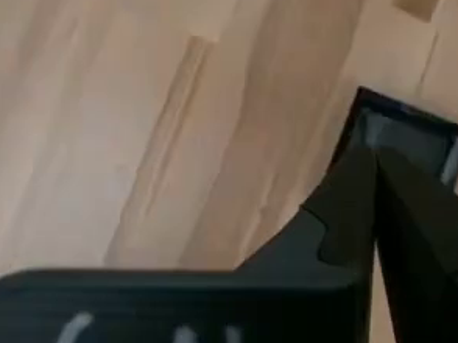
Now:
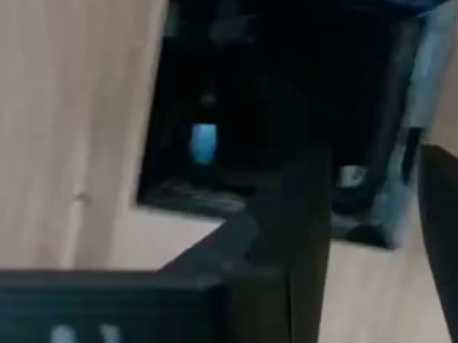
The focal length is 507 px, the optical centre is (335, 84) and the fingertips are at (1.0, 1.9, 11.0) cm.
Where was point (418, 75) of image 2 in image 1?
[447, 169]
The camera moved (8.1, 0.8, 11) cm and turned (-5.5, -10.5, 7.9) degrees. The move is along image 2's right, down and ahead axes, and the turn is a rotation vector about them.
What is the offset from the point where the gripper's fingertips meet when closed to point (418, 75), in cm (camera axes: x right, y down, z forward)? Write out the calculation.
Match in image 1: (447, 169)
Lens distortion: small
With the camera's turn undone = (447, 169) rotated by (5.5, 10.5, -7.9) degrees = (556, 100)
Parallax in x = 556 − 418 = 138 px
Pixels from centre = 556 − 335 = 221 px
Depth = (focal length × move right − pixels from centre × move ahead) / parallax = (507 × 8.1 − 221 × 11) / 138 = (4106.7 − 2431) / 138 = 1675.7 / 138 = 12.1 cm
Right of the camera = (x − centre x) × depth / focal length = (418 − 335) × 12.1 / 507 = 2.0 cm
Down from the camera = (y − centre y) × depth / focal length = (75 − 84) × 12.1 / 507 = -0.2 cm
From the fingertips = (right, down, depth) − fingertips = (2.0, -0.2, 12.1) − (1.0, 1.9, 11.0) = (1.0, -2.1, 1.1) cm
Would the fingertips close on that exact spot? no
